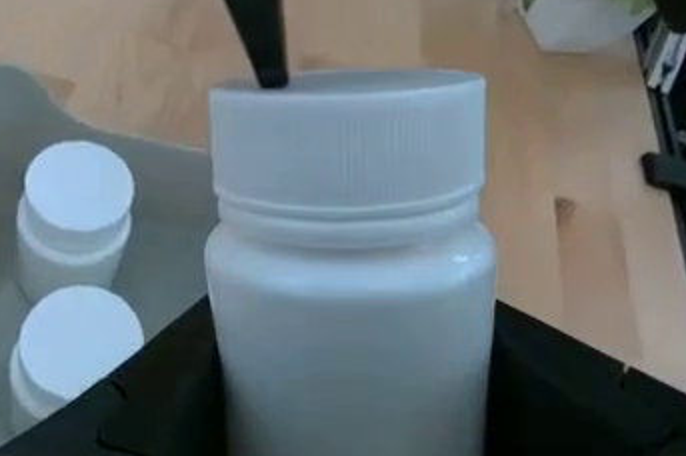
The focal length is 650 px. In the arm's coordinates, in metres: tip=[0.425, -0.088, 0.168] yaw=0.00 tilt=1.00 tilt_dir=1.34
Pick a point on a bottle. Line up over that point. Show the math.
Bottle: at (349, 249)
Where the gripper would land: (337, 311)
Offset right in the picture ≈ -0.013 m
Offset up in the picture ≈ -0.009 m (as if seen from straight overhead; perspective puts the point's pixel above the landing spot)
Picture right, in the arm's axes = (cos(yaw), sin(yaw)) = (cos(0.00), sin(0.00)) = (1.000, 0.000)
Picture up, in the arm's axes = (-sin(yaw), cos(yaw)) = (0.000, 1.000)
Move = offset right × picture right + offset up × picture up = -0.013 × (1.000, 0.000) + (-0.009) × (0.000, 1.000) = (-0.013, -0.009) m
New position = tip + move = (0.425, -0.088) + (-0.013, -0.009) = (0.412, -0.097) m
Length of the move = √((-0.013)² + (-0.009)²) = 0.016 m
Lined up already (within 0.02 m)? 0.016 < 0.02, so yes
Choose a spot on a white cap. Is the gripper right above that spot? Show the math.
White cap: at (349, 145)
Where the gripper would land: (337, 311)
Offset right in the picture ≈ -0.016 m
Offset up in the picture ≈ -0.001 m
Picture right, in the arm's axes = (cos(yaw), sin(yaw)) = (cos(0.00), sin(0.00)) = (1.000, 0.000)
Picture up, in the arm's axes = (-sin(yaw), cos(yaw)) = (0.000, 1.000)
Move = offset right × picture right + offset up × picture up = -0.016 × (1.000, 0.000) + (-0.001) × (0.000, 1.000) = (-0.016, -0.001) m
New position = tip + move = (0.425, -0.088) + (-0.016, -0.001) = (0.409, -0.089) m
Length of the move = √((-0.016)² + (-0.001)²) = 0.016 m
Lined up (within 0.02 m)? 0.016 < 0.02, so yes
